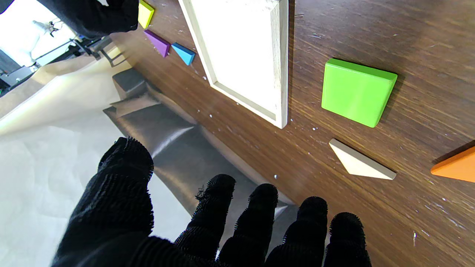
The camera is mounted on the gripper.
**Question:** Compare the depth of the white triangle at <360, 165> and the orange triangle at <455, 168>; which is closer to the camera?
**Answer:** orange triangle

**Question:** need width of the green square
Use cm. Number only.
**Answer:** 4.9

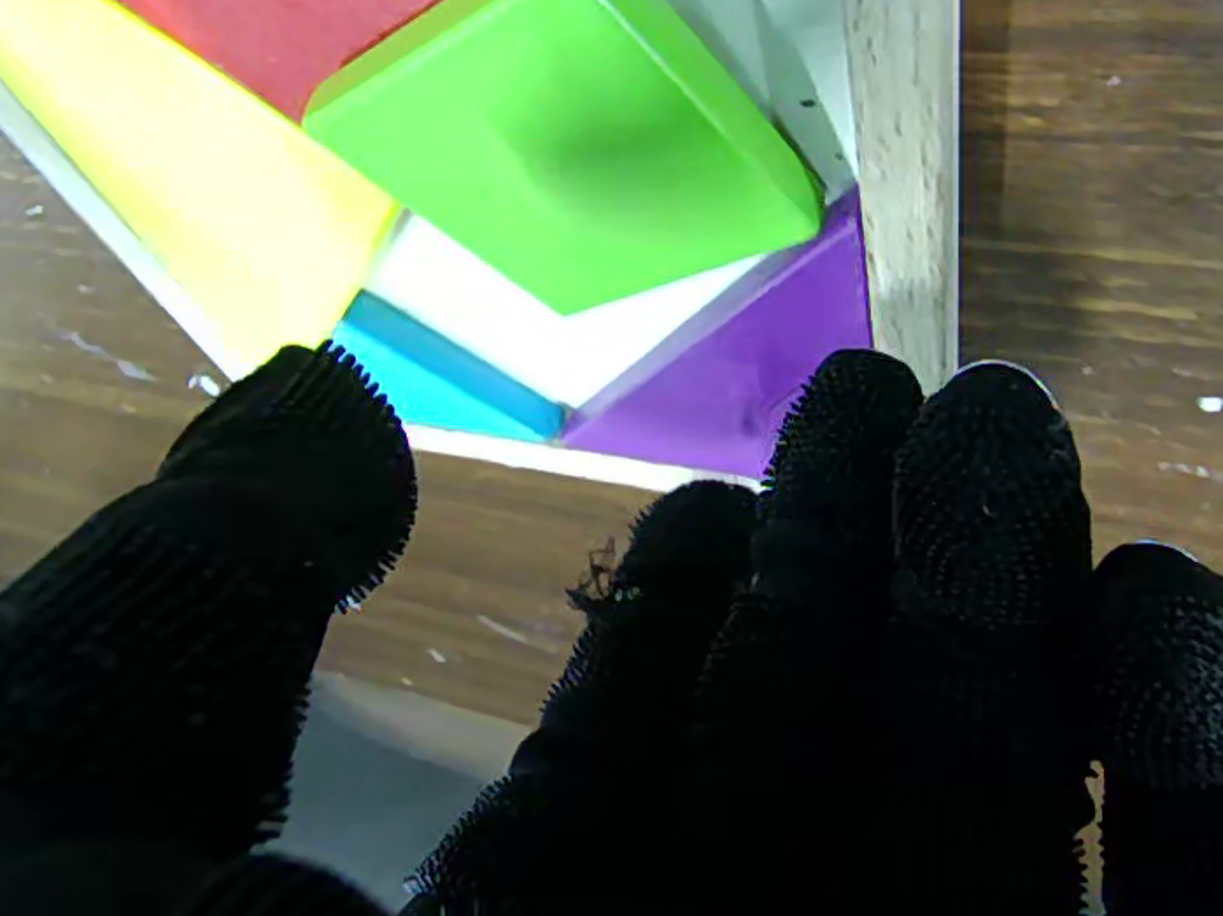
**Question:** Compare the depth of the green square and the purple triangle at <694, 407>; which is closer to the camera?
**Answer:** green square

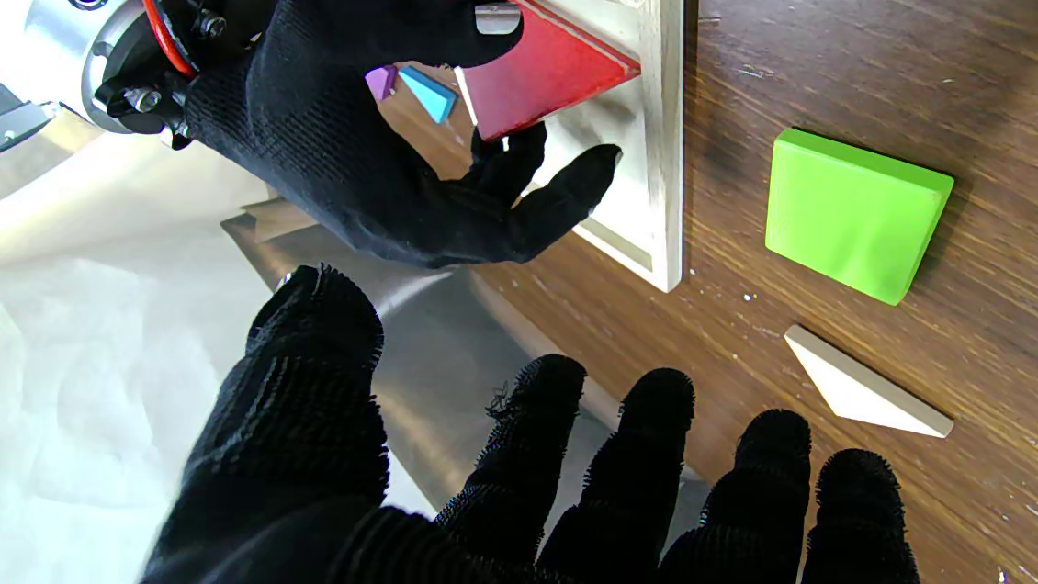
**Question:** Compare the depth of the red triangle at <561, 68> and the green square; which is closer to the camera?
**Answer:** green square

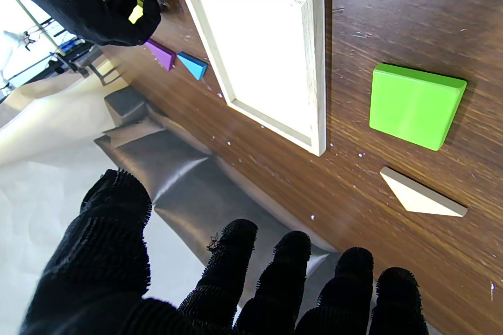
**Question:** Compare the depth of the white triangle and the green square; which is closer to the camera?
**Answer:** green square

